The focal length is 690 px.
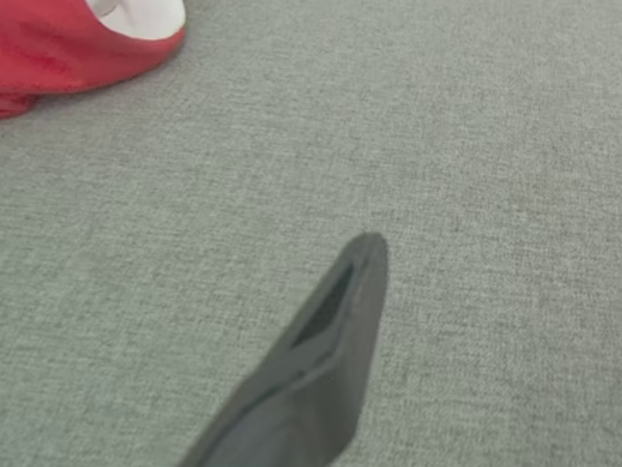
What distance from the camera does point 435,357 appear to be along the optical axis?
0.602 ft

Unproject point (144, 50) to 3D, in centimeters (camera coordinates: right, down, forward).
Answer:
(-6.0, -6.9, 28.3)

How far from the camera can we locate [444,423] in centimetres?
17.0

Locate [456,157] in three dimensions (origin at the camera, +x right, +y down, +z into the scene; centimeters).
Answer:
(5.0, -2.7, 23.9)

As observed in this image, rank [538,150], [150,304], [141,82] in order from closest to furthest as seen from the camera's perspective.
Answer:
[150,304]
[538,150]
[141,82]

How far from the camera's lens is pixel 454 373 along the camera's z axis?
179 mm

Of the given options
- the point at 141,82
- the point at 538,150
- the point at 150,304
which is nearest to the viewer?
the point at 150,304

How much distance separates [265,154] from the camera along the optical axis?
0.249 meters

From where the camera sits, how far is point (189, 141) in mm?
257

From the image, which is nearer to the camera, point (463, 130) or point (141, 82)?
point (463, 130)

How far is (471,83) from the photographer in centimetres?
27.4

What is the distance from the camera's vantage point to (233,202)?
23.3cm

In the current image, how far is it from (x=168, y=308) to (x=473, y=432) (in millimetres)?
91

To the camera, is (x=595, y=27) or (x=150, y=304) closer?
(x=150, y=304)

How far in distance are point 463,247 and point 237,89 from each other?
0.118m

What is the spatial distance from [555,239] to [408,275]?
48mm

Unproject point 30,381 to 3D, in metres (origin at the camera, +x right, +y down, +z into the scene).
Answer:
(-0.068, 0.037, 0.196)

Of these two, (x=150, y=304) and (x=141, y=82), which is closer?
(x=150, y=304)

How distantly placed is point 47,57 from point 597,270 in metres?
0.198

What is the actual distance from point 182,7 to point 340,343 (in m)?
0.260

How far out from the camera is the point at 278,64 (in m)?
0.294

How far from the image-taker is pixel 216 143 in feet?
0.840

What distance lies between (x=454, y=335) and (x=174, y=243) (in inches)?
3.53
